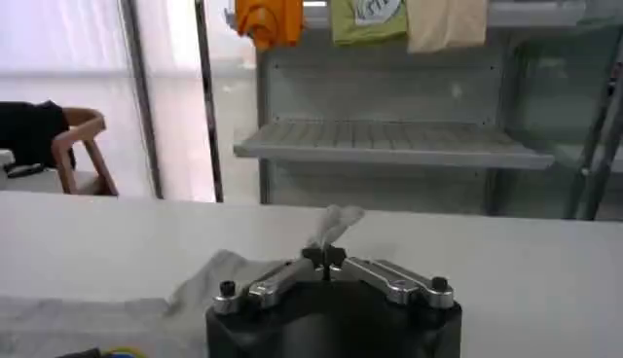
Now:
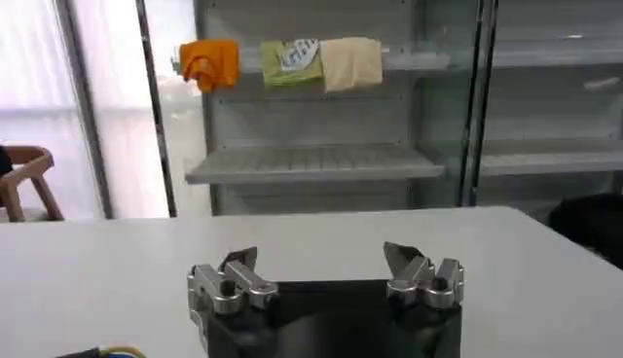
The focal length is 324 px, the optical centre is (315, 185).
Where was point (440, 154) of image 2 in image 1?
[543, 140]
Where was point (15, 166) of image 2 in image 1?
[69, 128]
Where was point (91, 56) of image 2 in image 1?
[145, 15]
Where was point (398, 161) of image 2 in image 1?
[488, 146]
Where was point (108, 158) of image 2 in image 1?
[158, 124]
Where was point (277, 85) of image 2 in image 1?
[348, 43]
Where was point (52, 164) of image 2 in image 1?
[103, 128]
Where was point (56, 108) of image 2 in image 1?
[109, 71]
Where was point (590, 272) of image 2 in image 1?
out of view
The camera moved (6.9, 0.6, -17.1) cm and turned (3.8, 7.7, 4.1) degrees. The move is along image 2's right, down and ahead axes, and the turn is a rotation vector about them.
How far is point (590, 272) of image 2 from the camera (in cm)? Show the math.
Same point in image 1: out of view, so can't triangulate
Depth ≈ 38.7 cm
